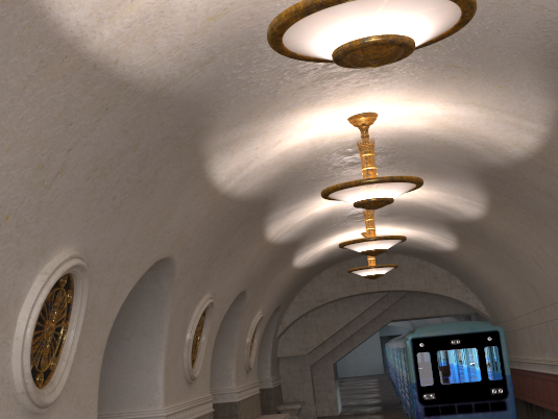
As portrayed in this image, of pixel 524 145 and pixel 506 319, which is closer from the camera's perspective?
pixel 524 145

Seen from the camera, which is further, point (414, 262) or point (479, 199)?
point (414, 262)

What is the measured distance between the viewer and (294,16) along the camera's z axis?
426 centimetres

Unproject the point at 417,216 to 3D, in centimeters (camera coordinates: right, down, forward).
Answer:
(240, 11, 1648)

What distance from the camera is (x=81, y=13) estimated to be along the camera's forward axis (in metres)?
4.73

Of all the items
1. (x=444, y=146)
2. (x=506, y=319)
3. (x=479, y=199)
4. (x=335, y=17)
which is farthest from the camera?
(x=506, y=319)

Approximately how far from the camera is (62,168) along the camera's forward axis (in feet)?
19.5

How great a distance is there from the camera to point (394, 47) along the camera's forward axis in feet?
14.6

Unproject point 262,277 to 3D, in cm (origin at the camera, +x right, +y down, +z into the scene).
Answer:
(-31, 122, 1662)

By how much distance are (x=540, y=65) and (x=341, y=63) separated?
3.18 m

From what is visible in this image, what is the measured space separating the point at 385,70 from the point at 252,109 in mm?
1166

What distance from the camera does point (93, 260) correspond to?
7.48 meters

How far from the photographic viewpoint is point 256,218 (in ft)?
40.3

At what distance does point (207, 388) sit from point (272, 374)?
9.40 m

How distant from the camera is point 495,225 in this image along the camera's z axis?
14.4m

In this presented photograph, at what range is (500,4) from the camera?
6.31 metres

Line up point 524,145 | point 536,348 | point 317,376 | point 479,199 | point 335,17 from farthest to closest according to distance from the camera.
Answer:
point 317,376 > point 536,348 > point 479,199 > point 524,145 > point 335,17

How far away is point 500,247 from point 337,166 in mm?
5175

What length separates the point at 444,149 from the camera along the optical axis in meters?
10.9

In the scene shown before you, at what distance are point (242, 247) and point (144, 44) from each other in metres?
7.74

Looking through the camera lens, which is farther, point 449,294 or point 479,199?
point 449,294

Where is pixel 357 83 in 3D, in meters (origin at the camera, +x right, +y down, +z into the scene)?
(0.68, -1.11, 8.25)

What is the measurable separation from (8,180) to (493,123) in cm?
542
